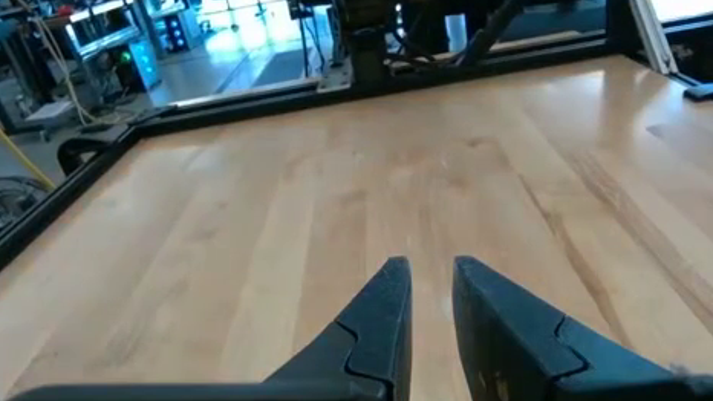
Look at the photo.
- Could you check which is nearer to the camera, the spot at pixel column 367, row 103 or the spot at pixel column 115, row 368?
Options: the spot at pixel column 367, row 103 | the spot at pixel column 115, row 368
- the spot at pixel column 115, row 368
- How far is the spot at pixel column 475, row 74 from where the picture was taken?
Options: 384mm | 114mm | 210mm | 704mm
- 704mm
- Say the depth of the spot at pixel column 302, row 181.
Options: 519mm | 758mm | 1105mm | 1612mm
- 519mm
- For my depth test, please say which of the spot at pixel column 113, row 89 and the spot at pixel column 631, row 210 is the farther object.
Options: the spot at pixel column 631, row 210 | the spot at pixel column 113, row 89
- the spot at pixel column 113, row 89
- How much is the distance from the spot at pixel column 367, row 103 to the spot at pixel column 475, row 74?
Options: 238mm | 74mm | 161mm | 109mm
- 161mm
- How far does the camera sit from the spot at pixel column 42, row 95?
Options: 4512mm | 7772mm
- 4512mm
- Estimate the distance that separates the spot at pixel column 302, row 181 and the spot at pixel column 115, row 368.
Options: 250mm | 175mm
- 250mm
